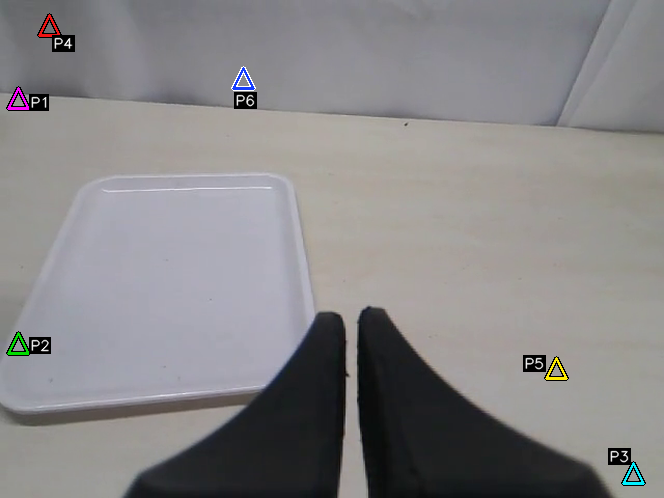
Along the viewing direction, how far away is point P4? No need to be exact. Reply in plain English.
Estimated at 62 centimetres.
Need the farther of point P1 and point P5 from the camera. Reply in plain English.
Point P1.
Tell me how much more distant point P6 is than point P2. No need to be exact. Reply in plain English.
My estimate is 31 centimetres.
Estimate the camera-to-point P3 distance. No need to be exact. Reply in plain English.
The camera is 30 centimetres from point P3.
